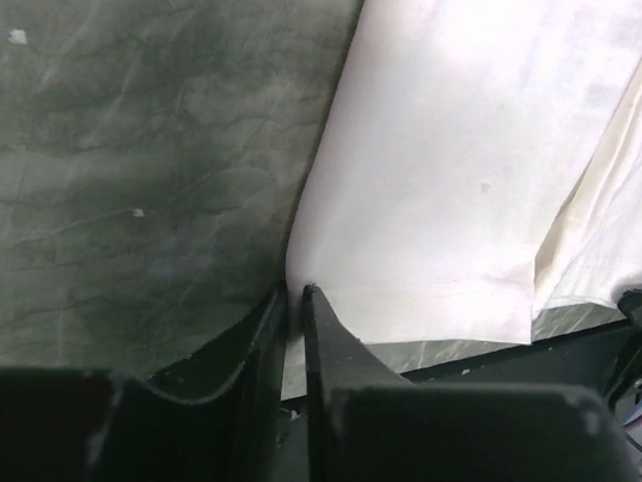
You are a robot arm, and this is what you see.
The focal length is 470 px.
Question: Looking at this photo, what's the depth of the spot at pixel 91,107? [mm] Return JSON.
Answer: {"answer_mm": 97}

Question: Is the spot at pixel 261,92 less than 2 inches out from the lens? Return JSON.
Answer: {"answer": false}

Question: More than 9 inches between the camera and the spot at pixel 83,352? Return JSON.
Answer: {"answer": false}

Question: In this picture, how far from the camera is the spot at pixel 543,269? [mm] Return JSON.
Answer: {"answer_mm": 203}

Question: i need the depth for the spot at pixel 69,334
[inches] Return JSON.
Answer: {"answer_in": 4.7}

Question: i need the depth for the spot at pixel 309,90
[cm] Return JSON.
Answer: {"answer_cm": 12.0}

